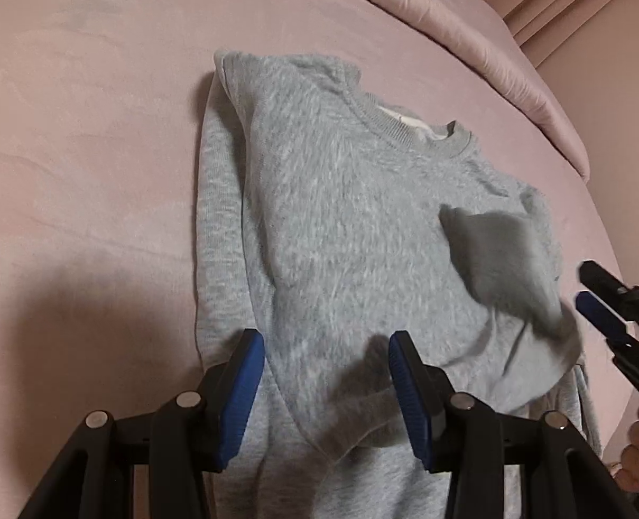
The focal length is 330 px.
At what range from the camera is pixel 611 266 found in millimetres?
570

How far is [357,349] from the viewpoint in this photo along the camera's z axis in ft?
0.41

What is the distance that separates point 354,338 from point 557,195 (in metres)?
0.55

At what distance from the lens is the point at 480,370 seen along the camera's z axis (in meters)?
0.16

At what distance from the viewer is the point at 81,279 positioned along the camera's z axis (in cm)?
9.8

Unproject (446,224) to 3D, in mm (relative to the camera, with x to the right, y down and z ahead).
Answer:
(83, -23, 201)

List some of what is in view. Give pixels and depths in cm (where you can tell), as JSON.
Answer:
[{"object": "pink bed", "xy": [39, 149]}, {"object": "grey sweatshirt", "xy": [357, 249], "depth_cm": 13.9}]

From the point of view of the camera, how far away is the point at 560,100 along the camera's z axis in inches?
44.02

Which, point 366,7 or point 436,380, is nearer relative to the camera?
point 436,380

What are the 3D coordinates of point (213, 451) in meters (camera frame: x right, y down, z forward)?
(-0.025, 0.044, 0.063)

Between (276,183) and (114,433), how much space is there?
10.7cm

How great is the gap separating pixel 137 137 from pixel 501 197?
298 mm

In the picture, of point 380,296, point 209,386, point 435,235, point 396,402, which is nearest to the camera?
point 209,386

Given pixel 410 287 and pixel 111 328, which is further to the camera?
pixel 410 287

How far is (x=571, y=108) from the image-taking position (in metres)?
1.07

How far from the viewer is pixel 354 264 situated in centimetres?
13.6

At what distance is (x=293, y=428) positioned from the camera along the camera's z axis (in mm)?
109

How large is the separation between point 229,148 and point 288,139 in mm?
31
